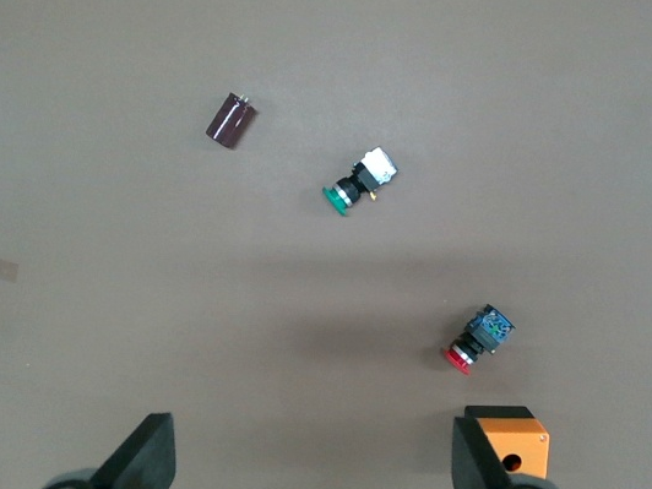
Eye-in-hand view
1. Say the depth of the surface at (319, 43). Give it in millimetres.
509 millimetres.
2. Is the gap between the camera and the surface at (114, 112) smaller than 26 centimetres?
No.
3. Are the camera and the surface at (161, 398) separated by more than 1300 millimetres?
No.
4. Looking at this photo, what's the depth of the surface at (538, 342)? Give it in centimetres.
54.1 centimetres.
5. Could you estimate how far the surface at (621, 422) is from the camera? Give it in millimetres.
549 millimetres.
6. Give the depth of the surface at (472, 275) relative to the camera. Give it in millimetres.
535 millimetres.
